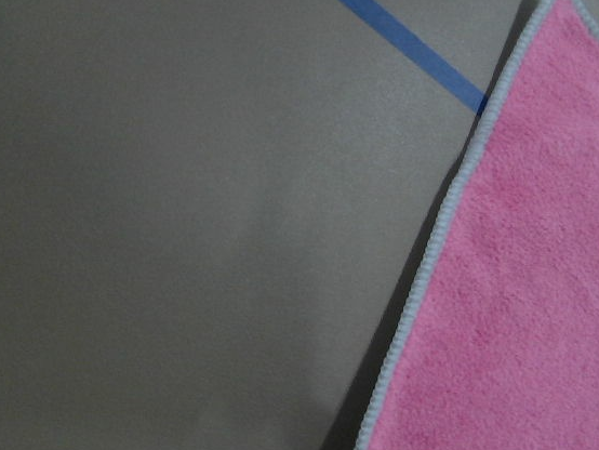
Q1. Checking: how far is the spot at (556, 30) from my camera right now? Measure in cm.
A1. 22.7

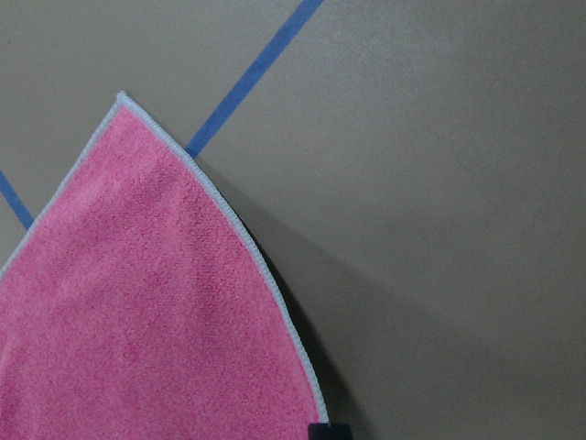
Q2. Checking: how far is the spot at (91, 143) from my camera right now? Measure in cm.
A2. 27.8

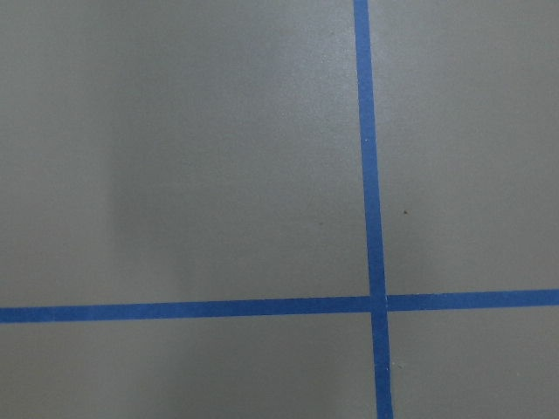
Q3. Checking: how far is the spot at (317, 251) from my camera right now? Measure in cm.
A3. 26.4

